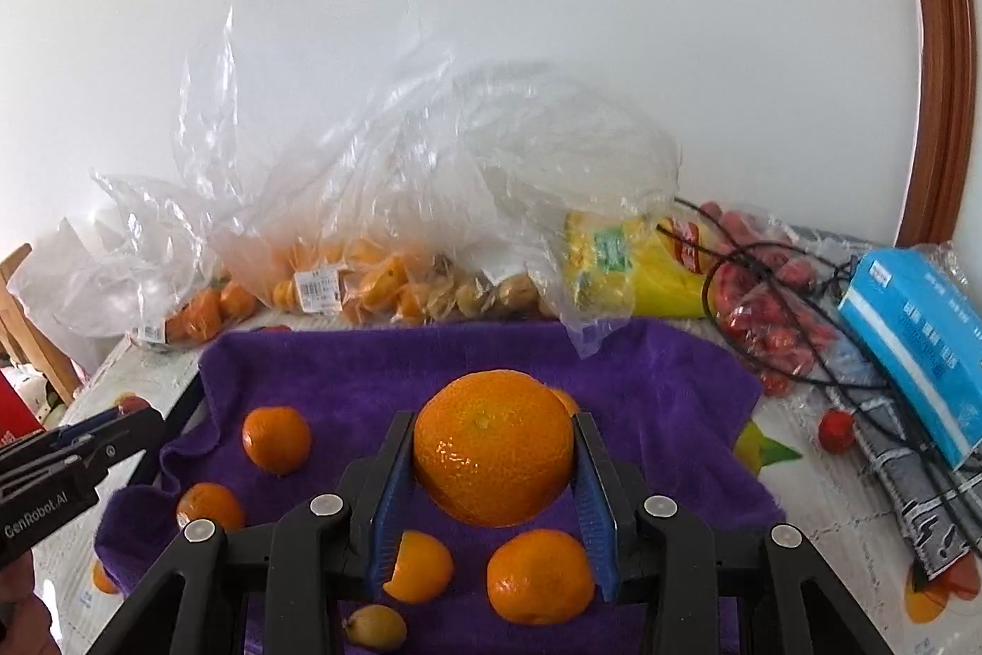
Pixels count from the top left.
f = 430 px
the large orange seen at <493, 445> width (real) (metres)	0.04
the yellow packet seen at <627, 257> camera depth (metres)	0.30
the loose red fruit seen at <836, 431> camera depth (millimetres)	190
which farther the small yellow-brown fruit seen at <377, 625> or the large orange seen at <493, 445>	small yellow-brown fruit
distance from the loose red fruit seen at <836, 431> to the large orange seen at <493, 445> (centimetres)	23
